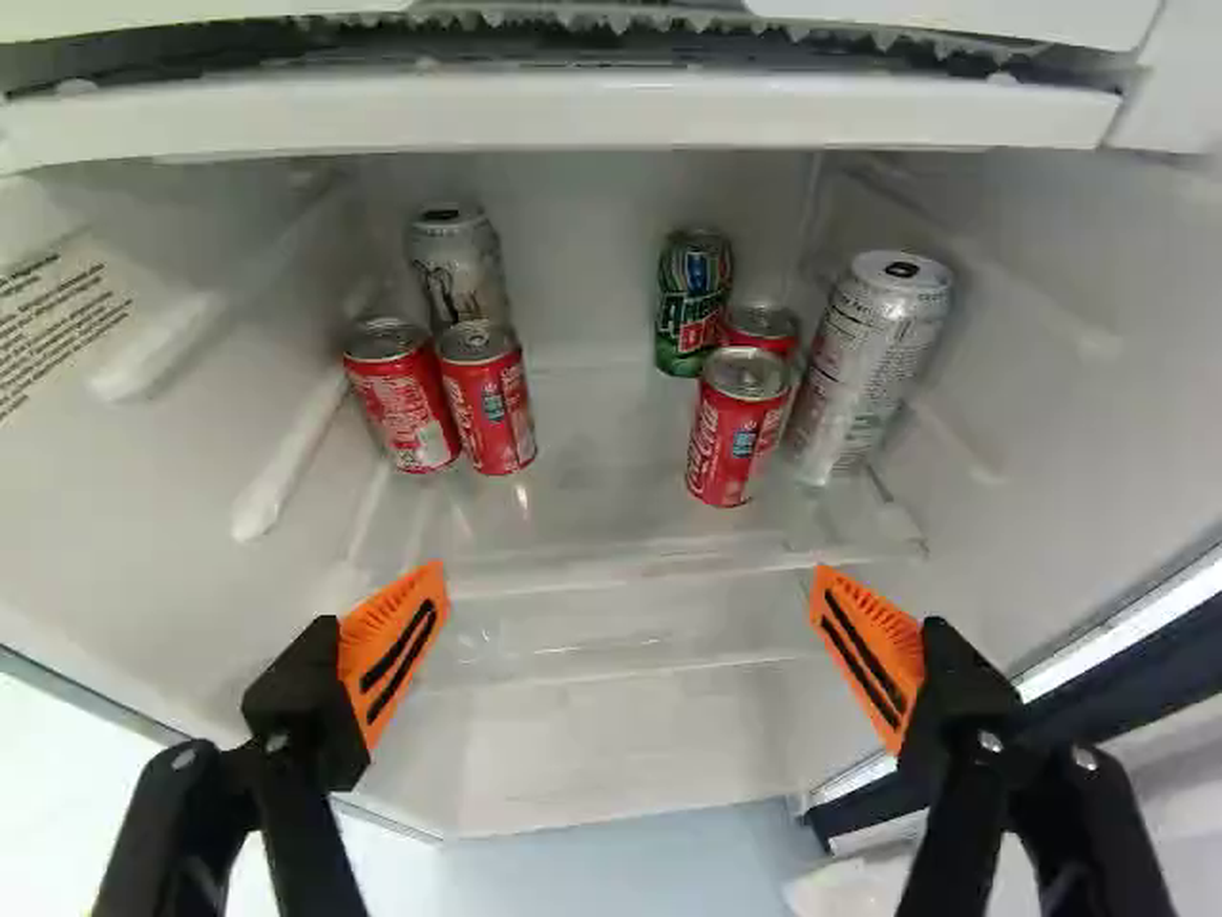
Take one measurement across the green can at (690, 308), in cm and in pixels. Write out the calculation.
Physical size ≈ 12.6 cm
Opposite edges: (685, 377), (698, 229)
Size in the image = √((698 - 685)² + (377 - 229)²) = 149 px
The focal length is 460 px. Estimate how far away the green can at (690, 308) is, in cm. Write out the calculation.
Depth = focal length · physical size / size in the image = 460 · 12.6 / 149 = 38.9 cm
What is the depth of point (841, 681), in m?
0.446
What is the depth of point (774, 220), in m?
0.406
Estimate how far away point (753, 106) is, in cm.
13.3
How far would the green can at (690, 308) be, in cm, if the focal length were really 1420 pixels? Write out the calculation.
Depth = focal length · physical size / size in the image = 1420 · 12.6 / 149 = 120.1 cm
